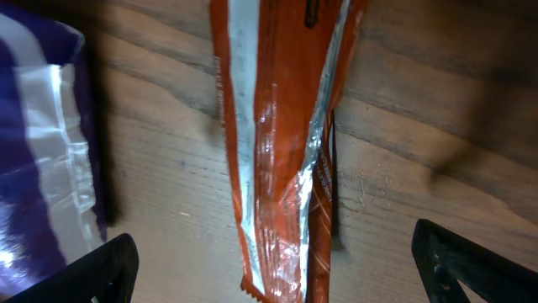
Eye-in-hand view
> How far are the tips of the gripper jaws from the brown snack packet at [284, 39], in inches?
Something like 2.7 inches.
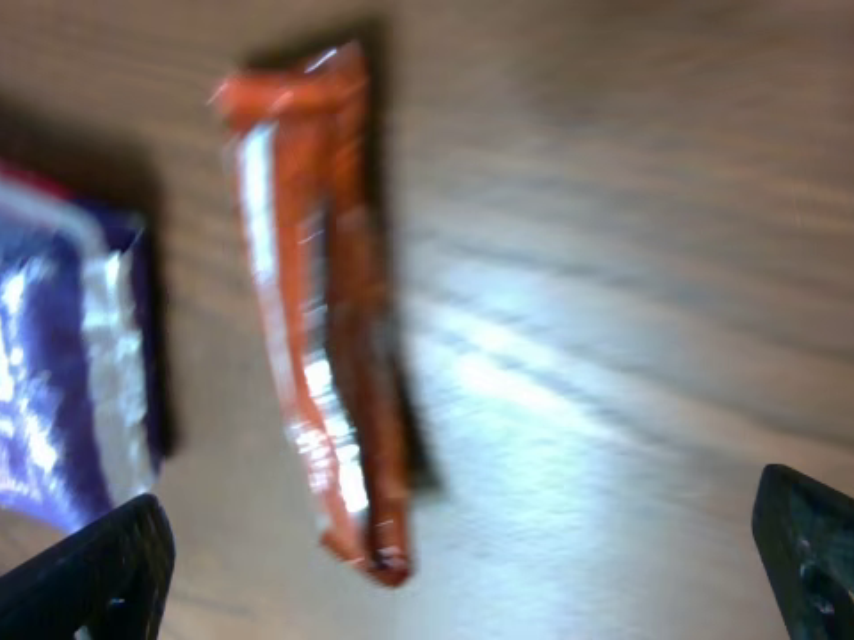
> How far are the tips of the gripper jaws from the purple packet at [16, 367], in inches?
Something like 6.6 inches.
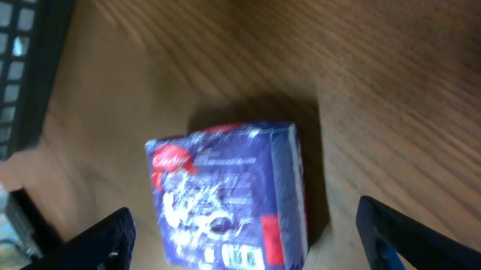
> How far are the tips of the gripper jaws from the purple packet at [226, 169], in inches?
Something like 3.2 inches.
